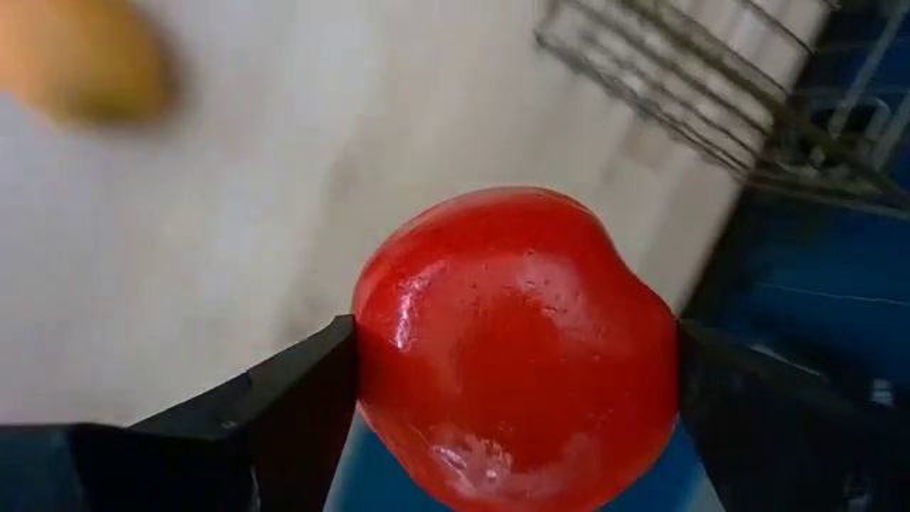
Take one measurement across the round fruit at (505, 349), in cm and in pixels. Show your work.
Physical size ≈ 6.6 cm
Opposite edges: (359, 352), (676, 346)
Size in the image = √((676 - 359)² + (352 - 346)²) = 317 px
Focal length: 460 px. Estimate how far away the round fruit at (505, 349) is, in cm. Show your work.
Distance = focal length × physical size / size in the image = 460 × 6.6 / 317 = 9.6 cm
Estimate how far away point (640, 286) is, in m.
0.098
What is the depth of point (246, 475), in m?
0.061
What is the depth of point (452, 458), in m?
0.094
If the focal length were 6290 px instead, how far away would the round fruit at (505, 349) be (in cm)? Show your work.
Distance = focal length × physical size / size in the image = 6290 × 6.6 / 317 = 131.0 cm
